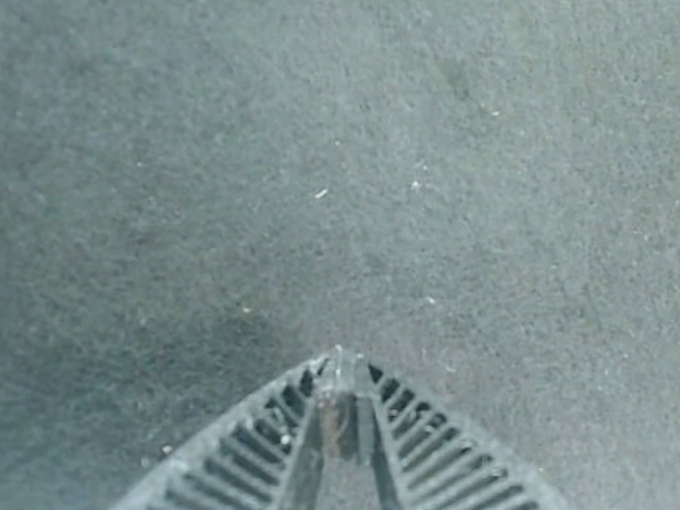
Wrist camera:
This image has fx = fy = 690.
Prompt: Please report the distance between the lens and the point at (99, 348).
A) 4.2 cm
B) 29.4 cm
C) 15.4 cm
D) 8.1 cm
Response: C

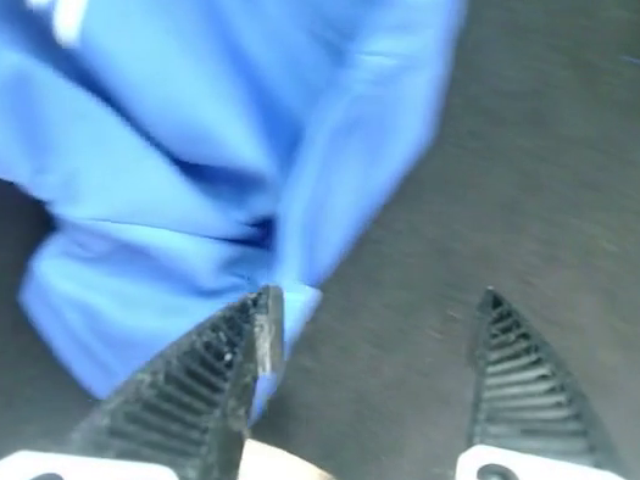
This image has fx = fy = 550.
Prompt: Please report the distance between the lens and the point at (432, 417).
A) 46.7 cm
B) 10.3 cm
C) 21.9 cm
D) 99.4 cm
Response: C

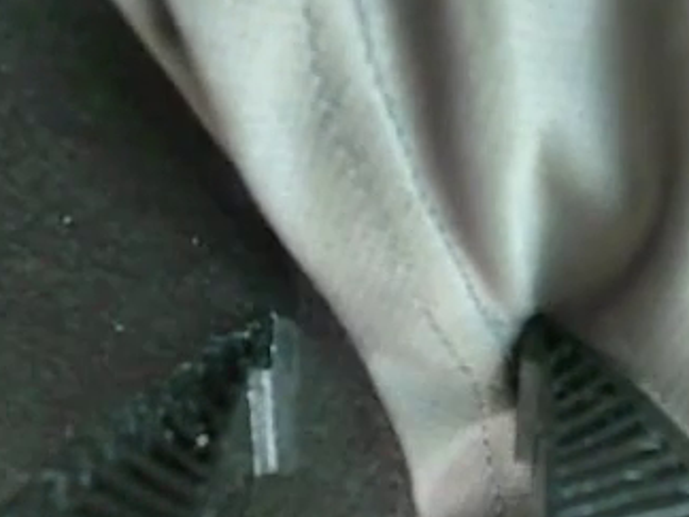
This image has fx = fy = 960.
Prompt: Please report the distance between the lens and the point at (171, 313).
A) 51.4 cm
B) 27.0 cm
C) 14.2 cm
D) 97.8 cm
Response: C

